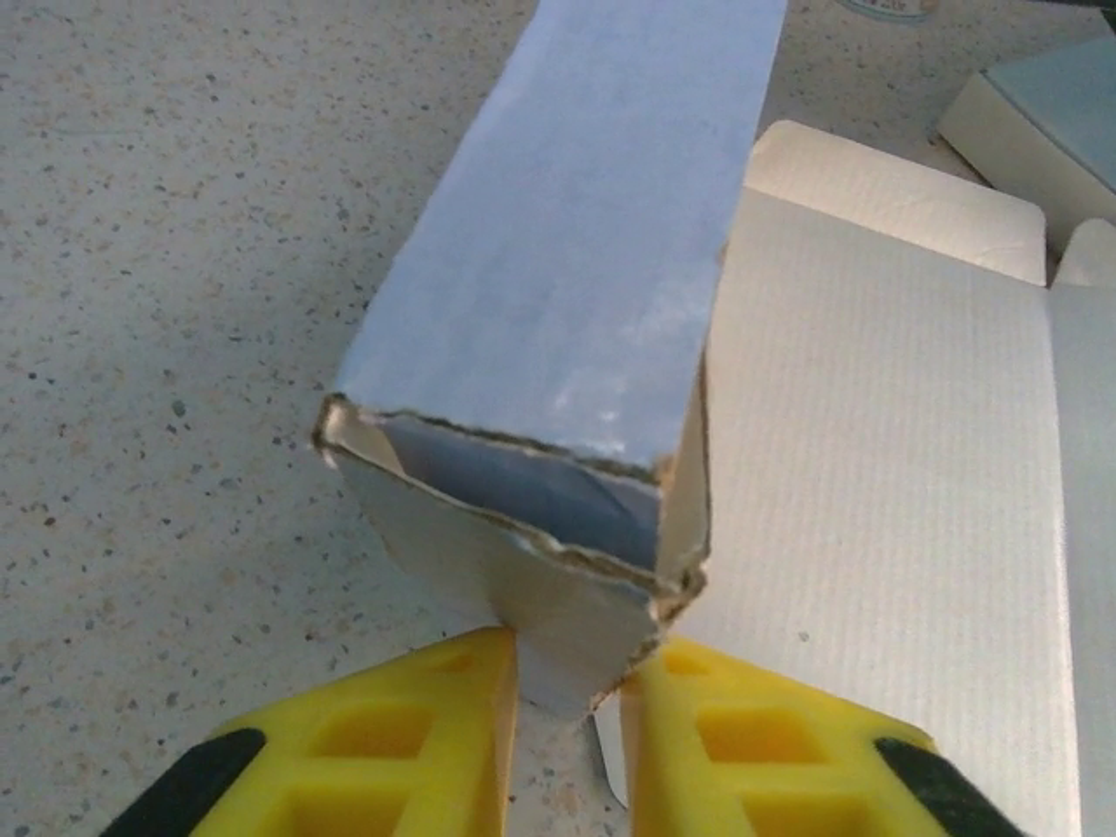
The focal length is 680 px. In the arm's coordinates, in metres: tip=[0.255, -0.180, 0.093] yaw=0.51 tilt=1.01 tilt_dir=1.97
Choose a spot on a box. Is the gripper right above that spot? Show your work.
Box: at (513, 422)
Spot straight below the gripper: (567, 666)
Offset right in the picture ≈ -0.013 m
Offset up in the picture ≈ 0.010 m
Picture right, in the arm's axes = (cos(yaw), sin(yaw)) = (cos(0.51), sin(0.51)) = (0.873, 0.488)
Picture up, in the arm's axes = (-sin(yaw), cos(yaw)) = (-0.488, 0.873)
Move = offset right × picture right + offset up × picture up = -0.013 × (0.873, 0.488) + 0.010 × (-0.488, 0.873) = (-0.016, 0.002) m
Goal = tip + move = (0.255, -0.180) + (-0.016, 0.002) = (0.239, -0.178) m
Length of the move = √((-0.016)² + 0.002²) = 0.016 m
Lined up (within 0.02 m)? 0.016 < 0.02, so yes
